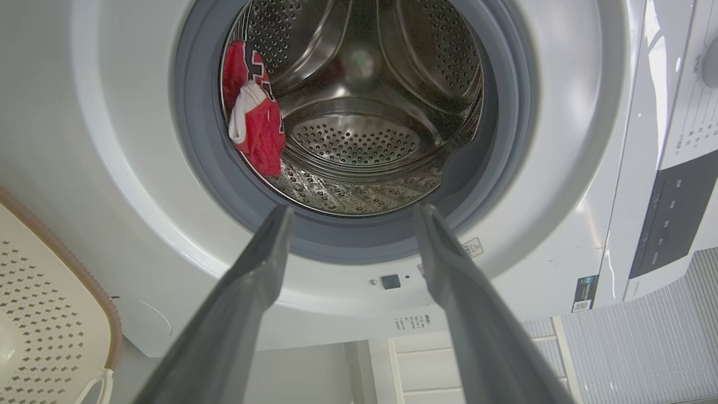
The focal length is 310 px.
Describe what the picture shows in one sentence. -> A two-fingered gripper points at the open door of a white front-loading washing machine with a red and white piece of fabric inside, and part of a perforated basket is visible at the left edge.
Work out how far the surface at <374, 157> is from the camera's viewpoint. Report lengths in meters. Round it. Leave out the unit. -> 0.76
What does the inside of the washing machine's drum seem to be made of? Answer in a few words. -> Shiny perforated metal
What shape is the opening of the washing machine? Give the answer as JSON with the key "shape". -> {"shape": "round"}
